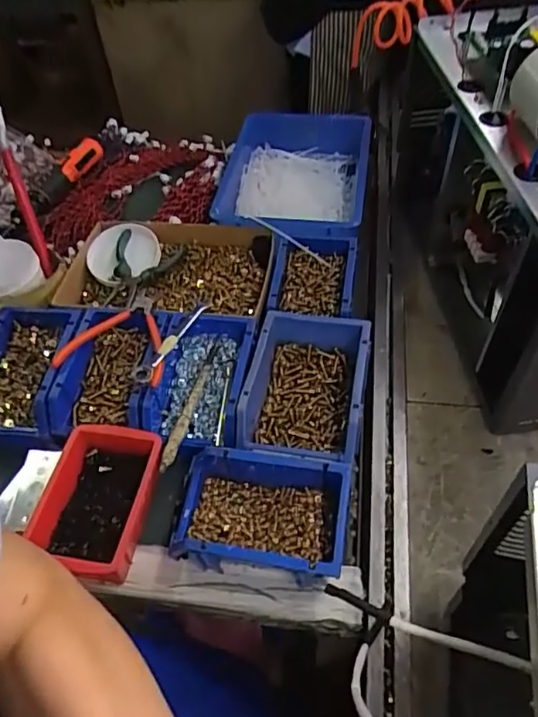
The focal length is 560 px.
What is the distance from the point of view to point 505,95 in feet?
1.915

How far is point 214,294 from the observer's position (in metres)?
0.728

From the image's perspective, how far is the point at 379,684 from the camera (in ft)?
1.641

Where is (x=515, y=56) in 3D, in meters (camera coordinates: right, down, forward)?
(0.257, -0.315, 0.580)

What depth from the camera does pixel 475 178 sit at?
0.628 m

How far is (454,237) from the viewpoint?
75.4 centimetres

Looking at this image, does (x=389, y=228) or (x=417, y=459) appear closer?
(x=417, y=459)

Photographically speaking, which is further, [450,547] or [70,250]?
[70,250]

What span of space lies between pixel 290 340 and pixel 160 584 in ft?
0.981

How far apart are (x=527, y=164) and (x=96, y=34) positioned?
1.673 metres

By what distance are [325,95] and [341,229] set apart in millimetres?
632

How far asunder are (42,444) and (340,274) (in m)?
0.409

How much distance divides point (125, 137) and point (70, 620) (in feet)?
3.130

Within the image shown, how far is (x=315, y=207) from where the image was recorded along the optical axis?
0.839 meters

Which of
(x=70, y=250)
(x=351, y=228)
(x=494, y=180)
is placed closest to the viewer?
(x=494, y=180)

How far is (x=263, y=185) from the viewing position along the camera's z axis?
0.846 m

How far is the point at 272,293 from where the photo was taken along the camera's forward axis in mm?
679

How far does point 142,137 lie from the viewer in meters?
1.028

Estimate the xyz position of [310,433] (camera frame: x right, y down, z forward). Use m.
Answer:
(0.045, 0.080, 0.600)

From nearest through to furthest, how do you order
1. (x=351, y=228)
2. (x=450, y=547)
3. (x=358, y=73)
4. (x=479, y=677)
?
(x=479, y=677), (x=450, y=547), (x=351, y=228), (x=358, y=73)

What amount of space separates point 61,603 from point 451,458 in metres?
0.461

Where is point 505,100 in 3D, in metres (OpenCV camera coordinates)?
(0.250, -0.272, 0.587)

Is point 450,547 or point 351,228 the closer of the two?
point 450,547
